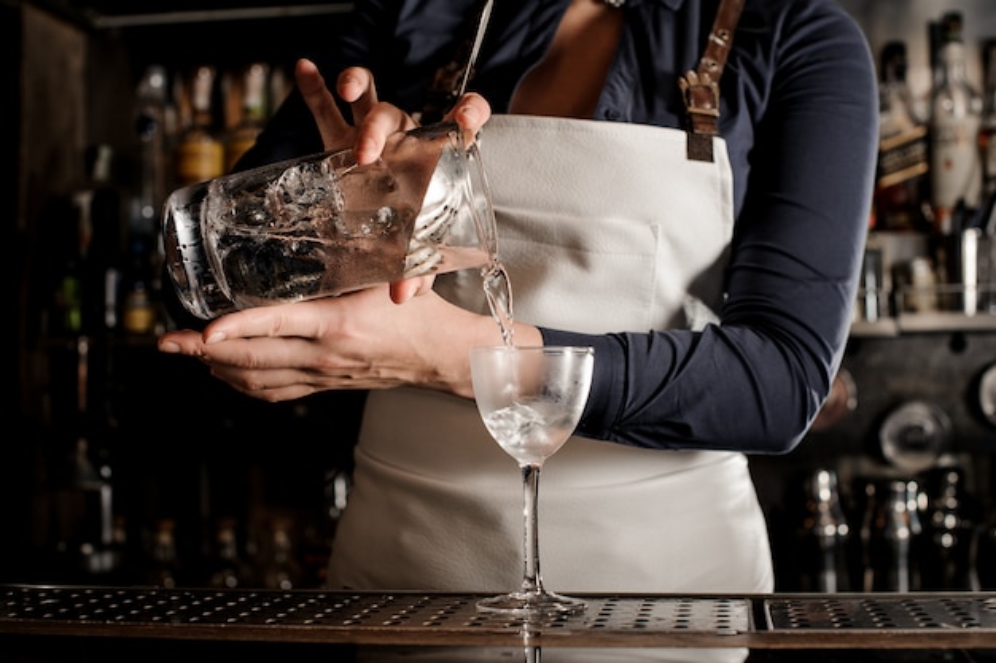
the white apron distance from viewpoint - 52 inches
the stemmed cocktail glass longest visible dimension - 6 inches
length estimate for the glass foot - 2 inches
the liquor bottle at x=953, y=131 distance from the glass foot at x=532, y=604 - 51 inches
